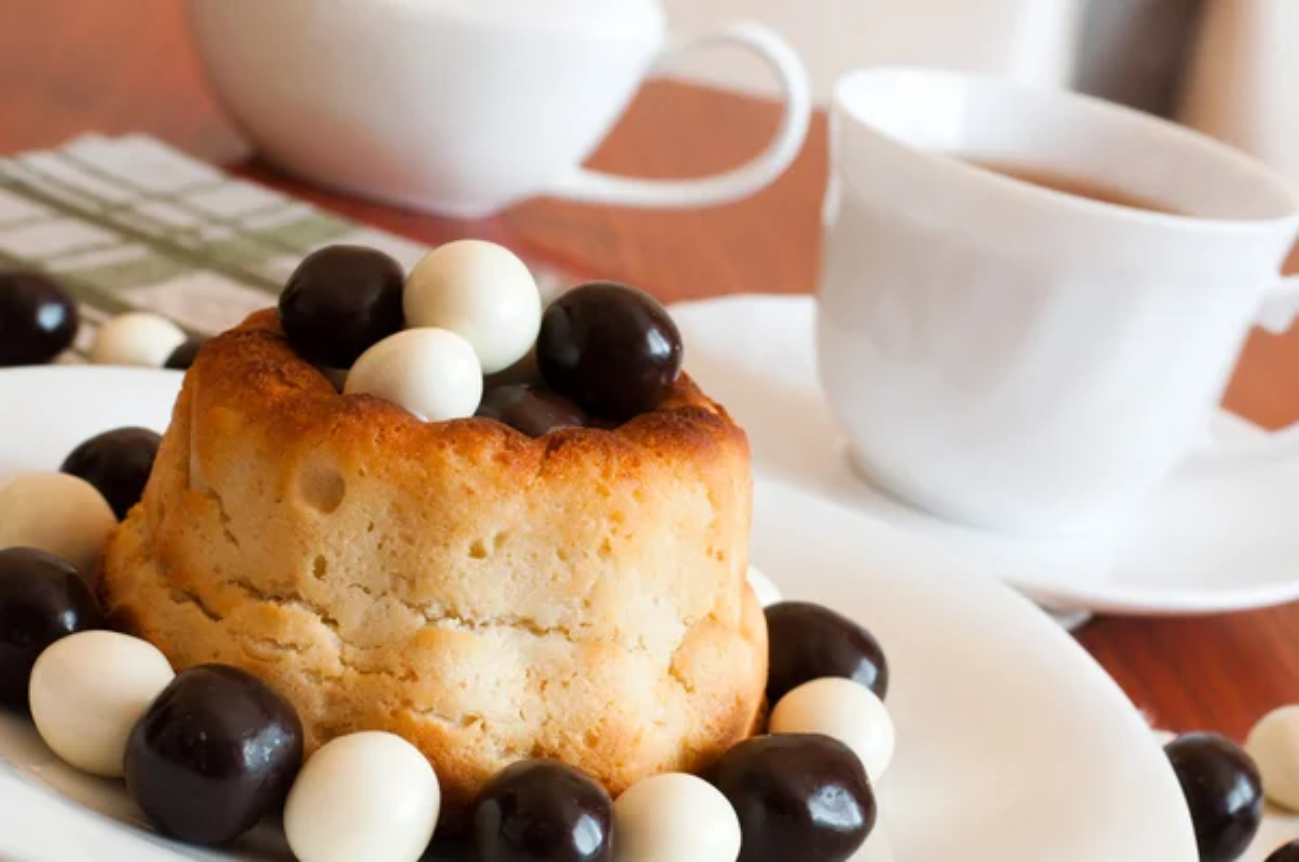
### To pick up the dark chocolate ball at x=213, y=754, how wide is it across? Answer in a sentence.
A grasp on the dark chocolate ball at x=213, y=754 requires a jaw opening of about 18 millimeters.

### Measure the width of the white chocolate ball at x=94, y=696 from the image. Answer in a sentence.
The white chocolate ball at x=94, y=696 has a width of 14 millimeters.

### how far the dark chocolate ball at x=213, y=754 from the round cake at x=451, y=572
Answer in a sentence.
Measured point to point, the dark chocolate ball at x=213, y=754 and the round cake at x=451, y=572 are 35 millimeters apart.

